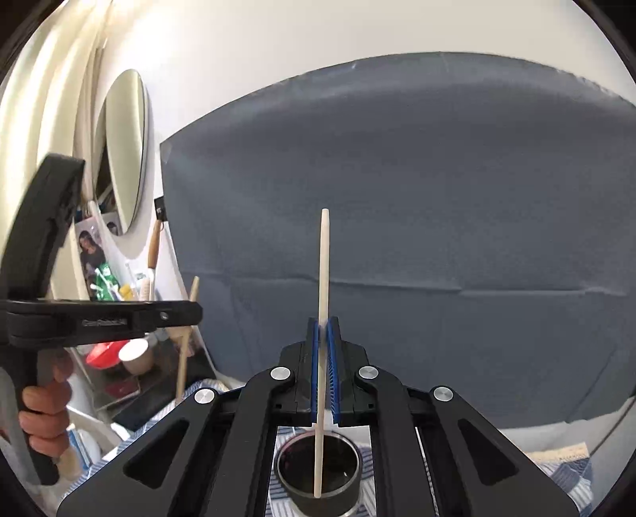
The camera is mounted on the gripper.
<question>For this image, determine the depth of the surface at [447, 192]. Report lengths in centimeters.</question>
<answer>I'd say 24.7 centimeters.</answer>
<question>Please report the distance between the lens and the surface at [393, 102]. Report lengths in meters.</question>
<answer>Somewhere near 0.235 meters.</answer>
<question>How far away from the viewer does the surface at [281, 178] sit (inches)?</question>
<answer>Estimated at 13.2 inches.</answer>
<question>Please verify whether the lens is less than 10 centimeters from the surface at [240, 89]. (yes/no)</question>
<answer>No.</answer>
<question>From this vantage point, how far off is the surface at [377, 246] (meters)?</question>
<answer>It's 0.305 meters away.</answer>
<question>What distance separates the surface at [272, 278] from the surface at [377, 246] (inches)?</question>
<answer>The distance is about 7.2 inches.</answer>
